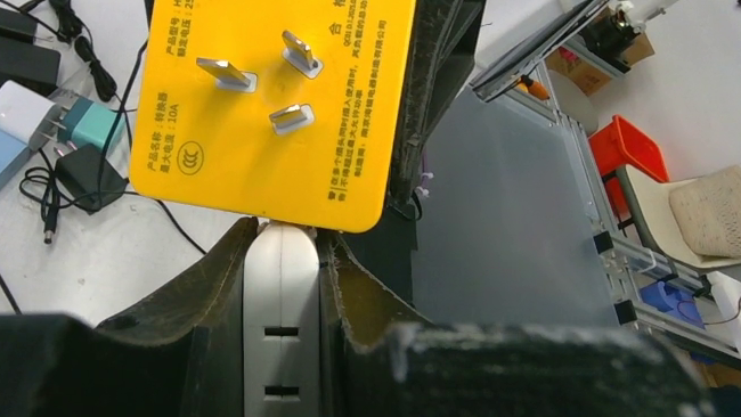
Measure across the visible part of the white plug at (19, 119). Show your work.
Real span ≈ 4.0 cm
Edges: (10, 135), (36, 93)
Apparent span = √((36 - 10)² + (135 - 93)²) = 49 px
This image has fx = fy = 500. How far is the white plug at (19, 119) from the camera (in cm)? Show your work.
Depth = focal length × real span / apparent span = 500 × 4.0 / 49 = 40.8 cm
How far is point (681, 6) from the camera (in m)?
2.570
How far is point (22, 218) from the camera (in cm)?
38.6
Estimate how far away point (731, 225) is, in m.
1.788
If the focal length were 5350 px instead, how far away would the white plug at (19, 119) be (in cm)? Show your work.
Depth = focal length × real span / apparent span = 5350 × 4.0 / 49 = 436.7 cm
